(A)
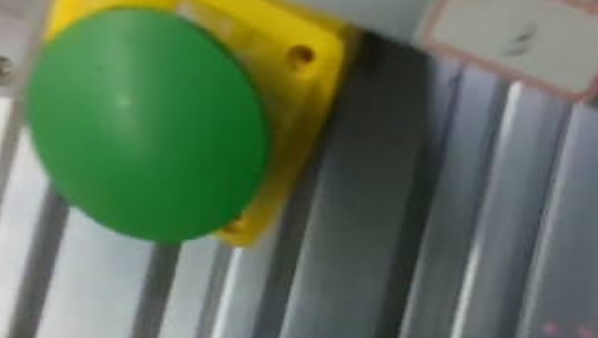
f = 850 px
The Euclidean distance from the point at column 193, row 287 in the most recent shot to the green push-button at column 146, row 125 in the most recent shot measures 10.6cm.
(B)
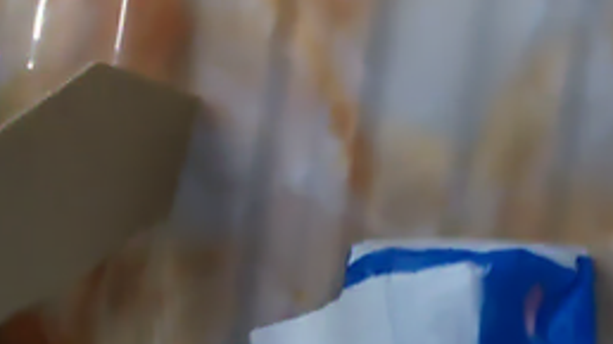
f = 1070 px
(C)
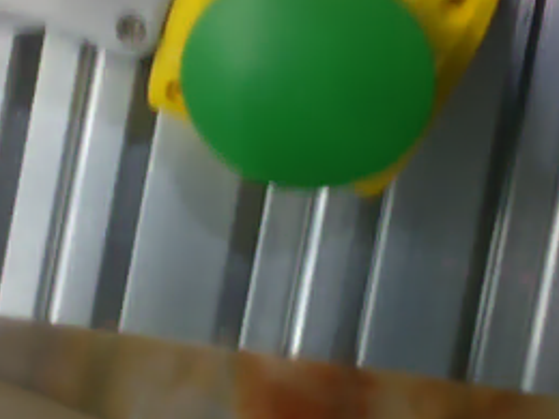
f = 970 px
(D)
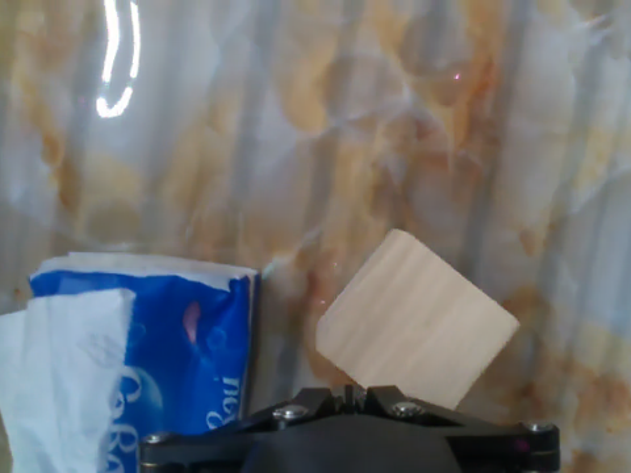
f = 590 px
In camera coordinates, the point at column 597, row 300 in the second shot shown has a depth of 41.7cm.
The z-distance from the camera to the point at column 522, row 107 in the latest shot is 28.4cm.
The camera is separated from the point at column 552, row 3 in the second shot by 42.5cm.
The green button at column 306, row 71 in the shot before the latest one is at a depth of 22.0cm.
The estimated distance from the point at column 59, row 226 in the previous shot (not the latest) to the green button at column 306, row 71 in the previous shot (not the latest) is 12.5cm.
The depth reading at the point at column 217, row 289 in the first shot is 29.1cm.
